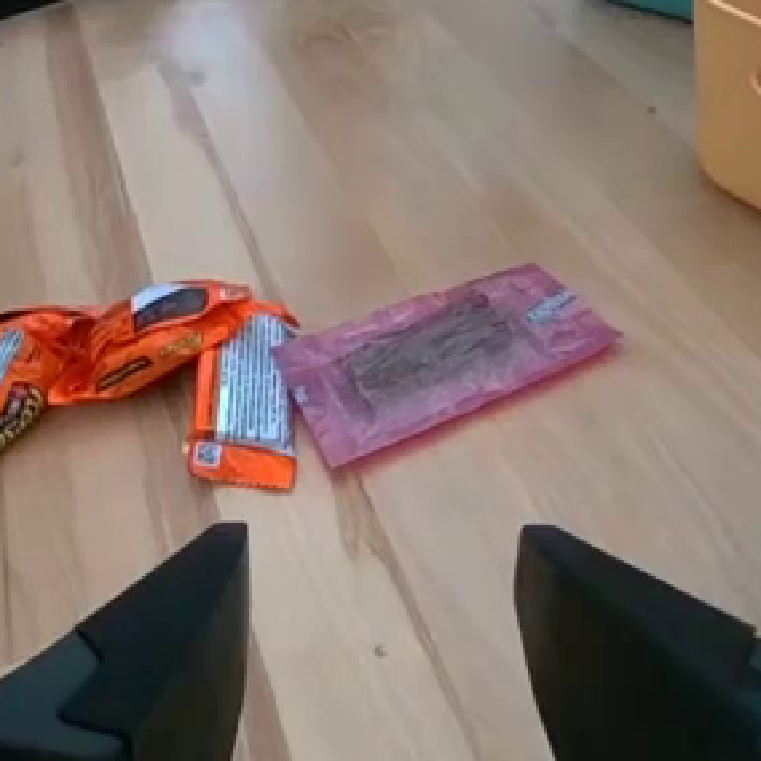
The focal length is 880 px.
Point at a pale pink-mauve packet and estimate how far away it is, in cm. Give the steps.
Location: (443, 360)
Edge pixels: (299, 411), (578, 295)
Apparent span = √((578 - 299)² + (411 - 295)²) = 302 px
Physical span ≈ 11.3 cm
Distance from the camera = focal length × physical span / apparent span = 880 × 11.3 / 302 = 32.9 cm
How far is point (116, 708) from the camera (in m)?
0.061
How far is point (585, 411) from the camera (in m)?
0.290
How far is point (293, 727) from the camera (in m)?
0.238
